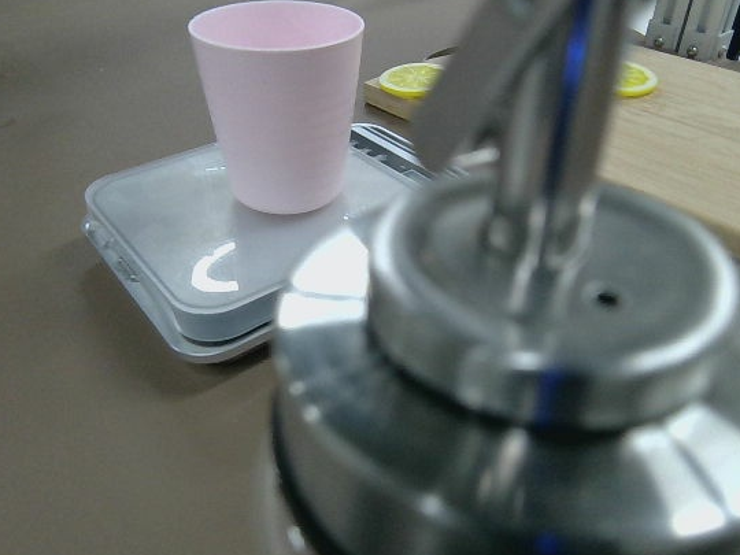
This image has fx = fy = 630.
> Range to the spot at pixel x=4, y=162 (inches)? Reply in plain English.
The depth of the spot at pixel x=4, y=162 is 17.4 in.
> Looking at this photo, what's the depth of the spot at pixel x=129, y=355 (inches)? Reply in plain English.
The spot at pixel x=129, y=355 is at a depth of 11.4 in.
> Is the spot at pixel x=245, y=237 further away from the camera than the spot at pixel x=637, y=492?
Yes
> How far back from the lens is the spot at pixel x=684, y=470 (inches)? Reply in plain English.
Relative to the camera, the spot at pixel x=684, y=470 sits at a depth of 3.8 in.
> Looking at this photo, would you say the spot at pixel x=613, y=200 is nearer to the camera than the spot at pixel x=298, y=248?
Yes
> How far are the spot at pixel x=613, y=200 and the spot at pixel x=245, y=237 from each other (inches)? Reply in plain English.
In the real scene, the spot at pixel x=613, y=200 and the spot at pixel x=245, y=237 are separated by 7.9 in, point to point.
